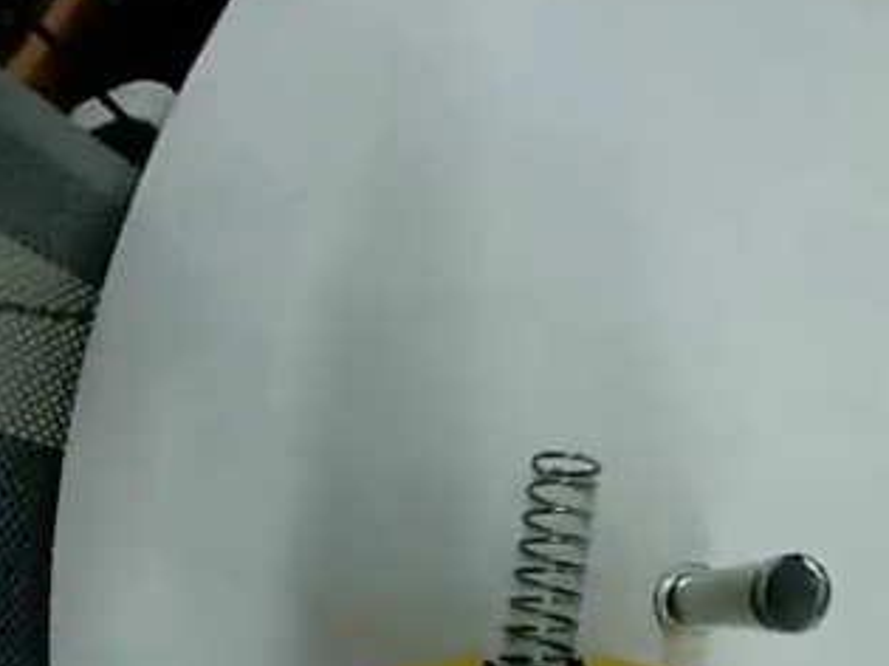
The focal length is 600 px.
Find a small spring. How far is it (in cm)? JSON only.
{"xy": [560, 495], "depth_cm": 13.5}
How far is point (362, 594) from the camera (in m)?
0.128
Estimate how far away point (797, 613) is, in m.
0.070
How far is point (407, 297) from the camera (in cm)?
15.4
